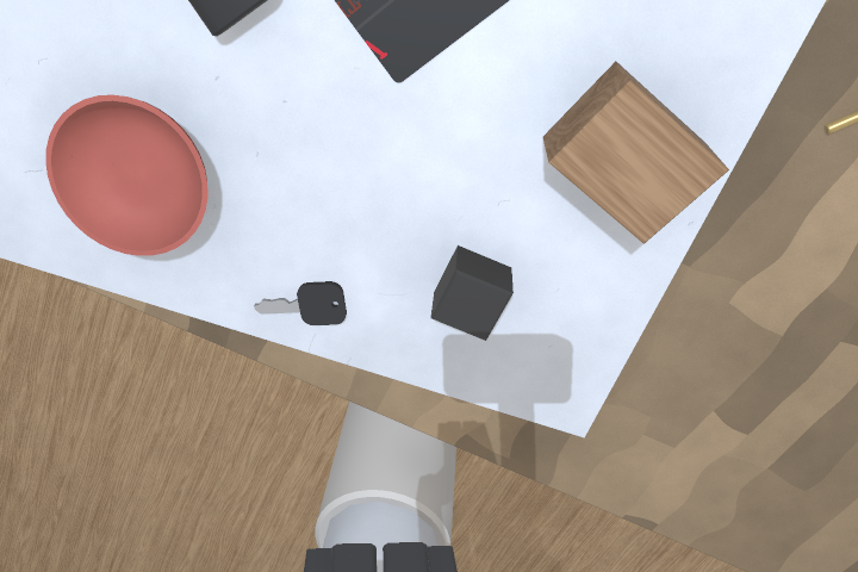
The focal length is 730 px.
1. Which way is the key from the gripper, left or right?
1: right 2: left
2
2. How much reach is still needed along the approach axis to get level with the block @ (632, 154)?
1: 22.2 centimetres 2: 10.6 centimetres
1
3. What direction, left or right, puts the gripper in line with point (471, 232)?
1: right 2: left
1
